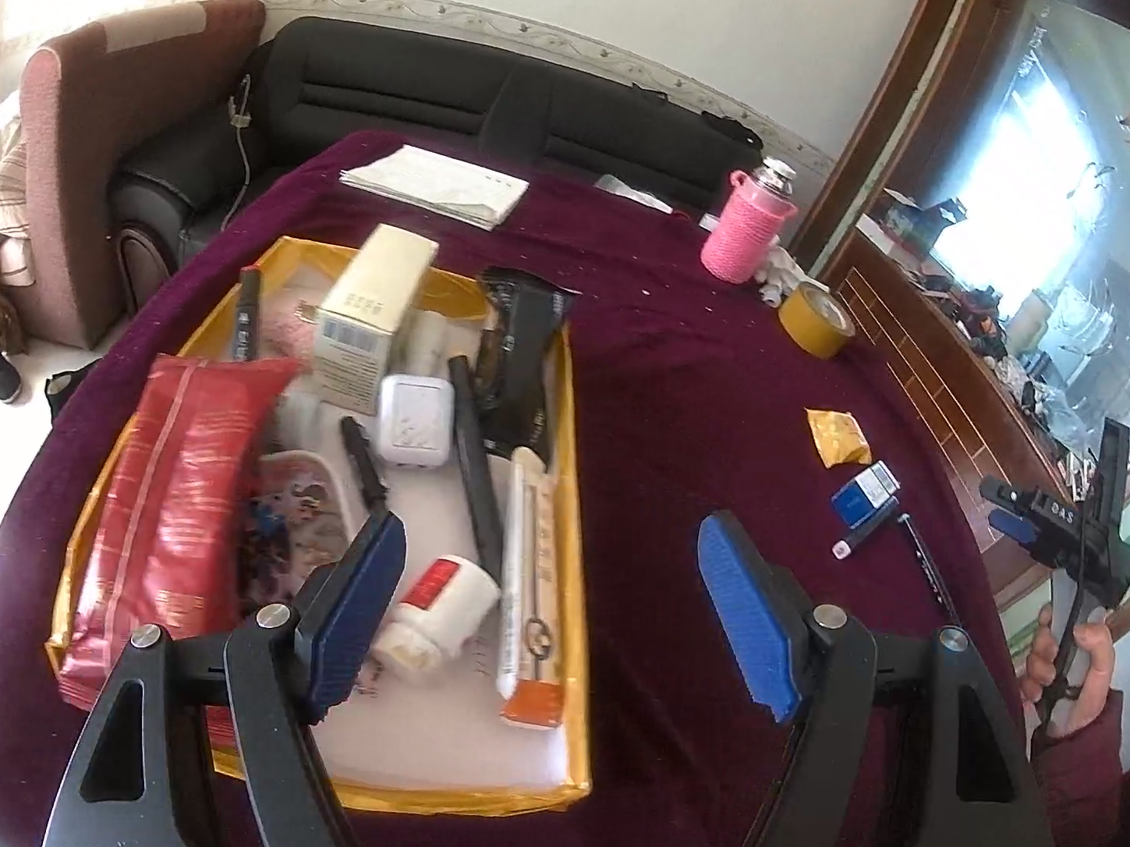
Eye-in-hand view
Laying a cloth over one half of the frame, left or right, which half leaves the part of the cream carton at pixel [370, 312] uncovered? Answer: right
From the camera's view, the space between the white plug adapter and the pink-sleeved flask lies on which side of the white plug adapter, left or right? Answer: right
